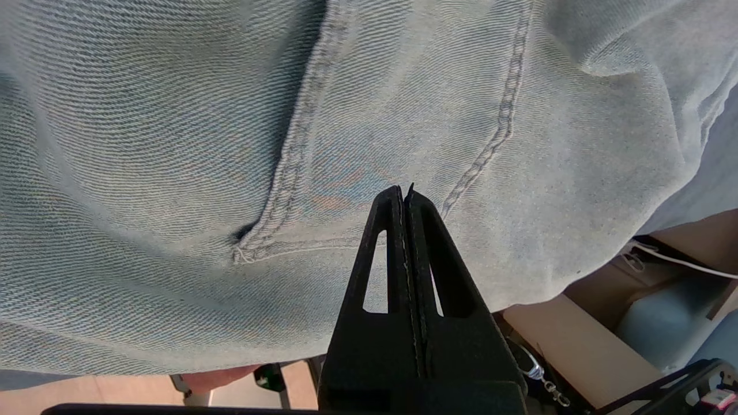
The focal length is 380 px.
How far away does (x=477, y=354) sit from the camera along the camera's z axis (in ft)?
0.243

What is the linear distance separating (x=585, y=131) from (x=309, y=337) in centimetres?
19.3

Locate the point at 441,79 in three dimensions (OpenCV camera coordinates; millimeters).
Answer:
(32, -59, 169)

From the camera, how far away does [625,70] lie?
195mm

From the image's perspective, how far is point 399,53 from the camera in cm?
14.9

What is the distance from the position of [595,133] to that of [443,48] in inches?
4.67

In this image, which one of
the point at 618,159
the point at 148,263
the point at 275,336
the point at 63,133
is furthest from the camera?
the point at 618,159

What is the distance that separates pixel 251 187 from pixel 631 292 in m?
1.404

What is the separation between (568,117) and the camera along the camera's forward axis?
0.702 ft

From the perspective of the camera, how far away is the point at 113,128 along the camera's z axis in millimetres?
100

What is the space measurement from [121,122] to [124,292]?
57 millimetres

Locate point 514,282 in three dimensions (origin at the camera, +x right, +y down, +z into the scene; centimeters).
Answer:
(10.4, 5.1, 27.5)

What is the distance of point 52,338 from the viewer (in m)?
0.122

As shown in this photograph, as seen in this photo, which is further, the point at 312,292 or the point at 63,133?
the point at 312,292

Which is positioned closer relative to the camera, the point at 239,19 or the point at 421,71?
the point at 239,19

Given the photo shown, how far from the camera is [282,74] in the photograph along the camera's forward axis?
0.401ft

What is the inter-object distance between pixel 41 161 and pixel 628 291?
145.7 cm

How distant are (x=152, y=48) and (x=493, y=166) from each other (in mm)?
169

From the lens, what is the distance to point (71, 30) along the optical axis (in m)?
0.086

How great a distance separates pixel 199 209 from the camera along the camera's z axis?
126 mm

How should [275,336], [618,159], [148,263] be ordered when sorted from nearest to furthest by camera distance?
1. [148,263]
2. [275,336]
3. [618,159]

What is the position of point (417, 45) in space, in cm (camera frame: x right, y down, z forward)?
(1.9, -6.7, 15.3)
